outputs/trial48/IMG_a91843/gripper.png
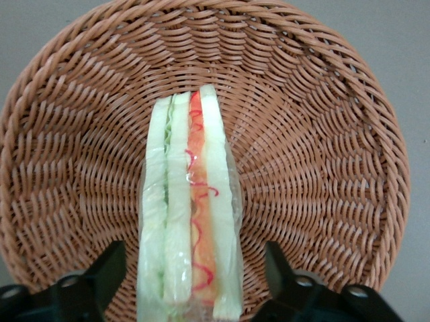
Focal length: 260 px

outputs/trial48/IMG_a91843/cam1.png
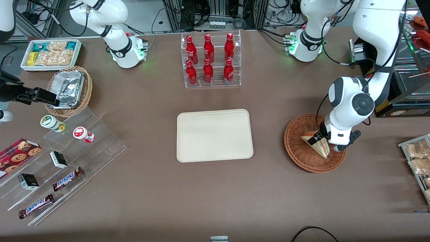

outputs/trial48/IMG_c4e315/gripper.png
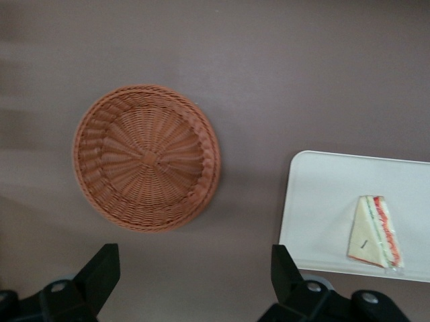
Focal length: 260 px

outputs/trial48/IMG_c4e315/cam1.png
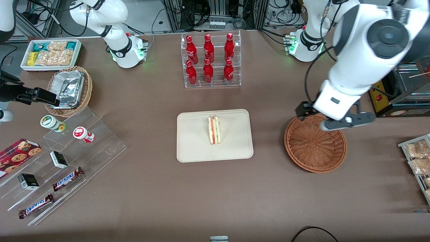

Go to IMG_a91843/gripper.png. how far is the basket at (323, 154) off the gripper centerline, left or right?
10 cm right

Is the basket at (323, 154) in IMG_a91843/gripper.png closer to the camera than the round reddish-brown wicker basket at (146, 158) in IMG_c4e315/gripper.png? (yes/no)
yes

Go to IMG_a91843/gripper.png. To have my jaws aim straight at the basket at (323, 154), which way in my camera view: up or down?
up

